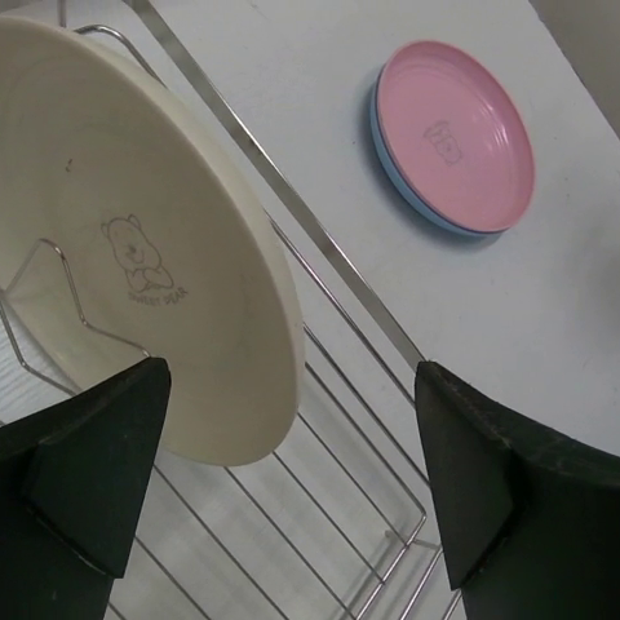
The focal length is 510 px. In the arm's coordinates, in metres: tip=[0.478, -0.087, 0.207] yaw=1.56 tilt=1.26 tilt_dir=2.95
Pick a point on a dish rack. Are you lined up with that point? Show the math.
Dish rack: pixel (274, 536)
Where the gripper would land if lowered vertically: (192, 412)
Error right in the picture ≈ 0.087 m
Error up in the picture ≈ -0.063 m
Picture right, in the arm's axes = (cos(yaw), sin(yaw)) = (cos(1.56), sin(1.56)) = (0.011, 1.000)
Picture up, in the arm's axes = (-sin(yaw), cos(yaw)) = (-1.000, 0.011)
Move = error right · picture right + error up · picture up = 0.087 · (0.011, 1.000) + (-0.063) · (-1.000, 0.011) = (0.064, 0.086) m
New position = tip + move = (0.478, -0.087) + (0.064, 0.086) = (0.542, -0.001) m
Distance to move = √(0.064² + 0.086²) = 0.107 m
Lined up (within 0.02 m)? 0.107 ≥ 0.02, so no
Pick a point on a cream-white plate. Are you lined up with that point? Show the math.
Cream-white plate: pixel (67, 149)
Where the gripper would land if lowered vertically: (192, 412)
Error right in the picture ≈ -0.070 m
Error up in the picture ≈ 0.089 m
Picture right, in the arm's axes = (cos(yaw), sin(yaw)) = (cos(1.56), sin(1.56)) = (0.011, 1.000)
Picture up, in the arm's axes = (-sin(yaw), cos(yaw)) = (-1.000, 0.011)
Move = error right · picture right + error up · picture up = -0.070 · (0.011, 1.000) + 0.089 · (-1.000, 0.011) = (-0.090, -0.069) m
New position = tip + move = (0.478, -0.087) + (-0.090, -0.069) = (0.388, -0.156) m
Distance to move = √((-0.090)² + (-0.069)²) = 0.113 m
Lined up (within 0.02 m)? 0.113 ≥ 0.02, so no
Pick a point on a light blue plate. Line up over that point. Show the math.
Light blue plate: pixel (389, 167)
Where the gripper would land if lowered vertically: (192, 412)
Error right in the picture ≈ 0.179 m
Error up in the picture ≈ 0.237 m
Picture right, in the arm's axes = (cos(yaw), sin(yaw)) = (cos(1.56), sin(1.56)) = (0.011, 1.000)
Picture up, in the arm's axes = (-sin(yaw), cos(yaw)) = (-1.000, 0.011)
Move = error right · picture right + error up · picture up = 0.179 · (0.011, 1.000) + 0.237 · (-1.000, 0.011) = (-0.235, 0.182) m
New position = tip + move = (0.478, -0.087) + (-0.235, 0.182) = (0.243, 0.095) m
Distance to move = √((-0.235)² + 0.182²) = 0.297 m
Lined up already (within 0.02 m)? 0.297 ≥ 0.02, so no
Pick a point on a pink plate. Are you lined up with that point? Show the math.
Pink plate: pixel (455, 136)
Where the gripper would land if lowered vertically: (192, 412)
Error right in the picture ≈ 0.273 m
Error up in the picture ≈ 0.310 m
Picture right, in the arm's axes = (cos(yaw), sin(yaw)) = (cos(1.56), sin(1.56)) = (0.011, 1.000)
Picture up, in the arm's axes = (-sin(yaw), cos(yaw)) = (-1.000, 0.011)
Move = error right · picture right + error up · picture up = 0.273 · (0.011, 1.000) + 0.310 · (-1.000, 0.011) = (-0.307, 0.276) m
New position = tip + move = (0.478, -0.087) + (-0.307, 0.276) = (0.171, 0.189) m
Distance to move = √((-0.307)² + 0.276²) = 0.413 m
Lined up (within 0.02 m)? 0.413 ≥ 0.02, so no
